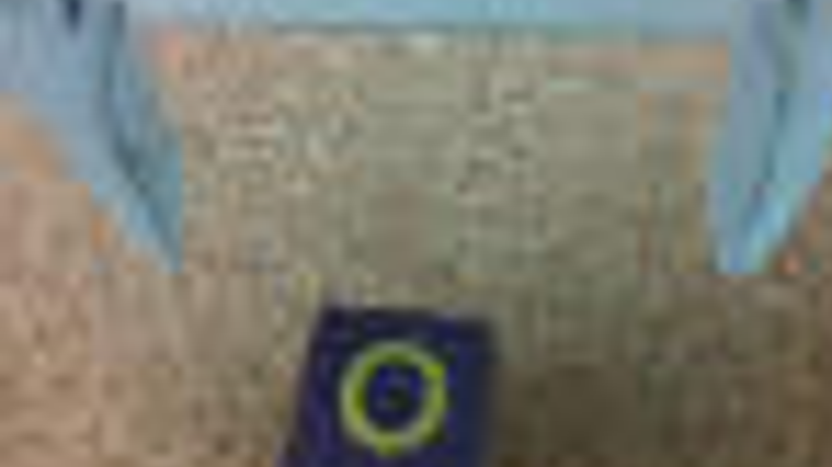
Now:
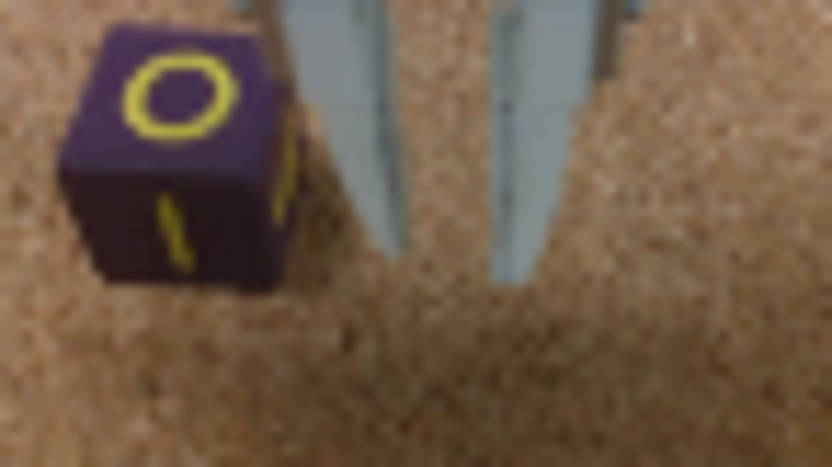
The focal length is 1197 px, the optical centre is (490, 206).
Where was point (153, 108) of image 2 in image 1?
[371, 412]
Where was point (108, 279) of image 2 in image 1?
out of view
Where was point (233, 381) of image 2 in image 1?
out of view
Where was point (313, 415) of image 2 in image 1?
out of view
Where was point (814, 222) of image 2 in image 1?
out of view
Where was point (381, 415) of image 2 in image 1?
out of view
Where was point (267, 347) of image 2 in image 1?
out of view
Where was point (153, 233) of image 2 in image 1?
out of view
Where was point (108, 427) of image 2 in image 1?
out of view
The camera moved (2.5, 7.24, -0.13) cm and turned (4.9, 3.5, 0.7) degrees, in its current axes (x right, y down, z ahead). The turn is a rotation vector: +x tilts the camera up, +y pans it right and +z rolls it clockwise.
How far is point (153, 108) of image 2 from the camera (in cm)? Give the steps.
In image 1: (371, 412)
Lens distortion: small
Without the rotation = (371, 412) rotated by (-4.9, -3.5, -0.7) degrees = (297, 523)
Parallax in y = 523 - 108 = 415 px
Pixels from centre = 523 - 206 = 317 px
Depth = (focal length × move down - pixels from centre × move ahead) / parallax = (1197 × 7.24 - 317 × (-0.13)) / 415 = (8666.28 - (-41.21)) / 415 = 8707.49 / 415 = 21.0 cm
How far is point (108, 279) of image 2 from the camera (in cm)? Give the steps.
In image 1: out of view, so can't triangulate
Depth ≈ 22.8 cm
